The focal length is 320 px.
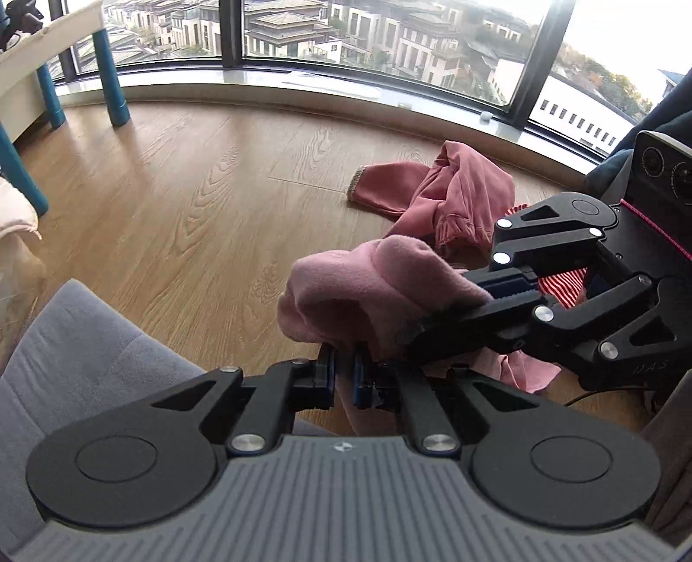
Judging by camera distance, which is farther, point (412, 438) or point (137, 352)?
point (137, 352)

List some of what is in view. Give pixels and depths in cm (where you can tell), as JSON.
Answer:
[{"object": "pink garment", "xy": [381, 281]}, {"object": "floor", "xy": [181, 207], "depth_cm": 58.4}, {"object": "window", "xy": [389, 39]}]

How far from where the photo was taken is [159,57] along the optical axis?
33.89 inches

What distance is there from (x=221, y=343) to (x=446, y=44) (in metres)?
0.927

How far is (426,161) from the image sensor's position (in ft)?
2.437

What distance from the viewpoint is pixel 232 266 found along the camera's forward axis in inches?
20.53

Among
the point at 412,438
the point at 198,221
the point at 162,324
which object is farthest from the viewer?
the point at 198,221

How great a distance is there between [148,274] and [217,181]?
0.832 feet

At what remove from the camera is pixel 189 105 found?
82.4 cm

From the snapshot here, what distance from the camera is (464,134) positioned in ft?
2.576

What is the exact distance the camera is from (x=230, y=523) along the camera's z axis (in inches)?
1.50

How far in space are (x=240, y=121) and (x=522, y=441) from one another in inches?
35.79

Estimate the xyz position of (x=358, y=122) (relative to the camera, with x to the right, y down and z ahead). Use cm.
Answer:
(3.0, -41.2, 81.0)

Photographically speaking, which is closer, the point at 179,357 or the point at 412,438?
the point at 412,438

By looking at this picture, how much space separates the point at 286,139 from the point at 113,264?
0.493 m

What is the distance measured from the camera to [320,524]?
0.132ft

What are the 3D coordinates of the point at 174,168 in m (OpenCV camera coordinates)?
(-0.407, -0.247, 0.651)

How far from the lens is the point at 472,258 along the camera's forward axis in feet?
1.899
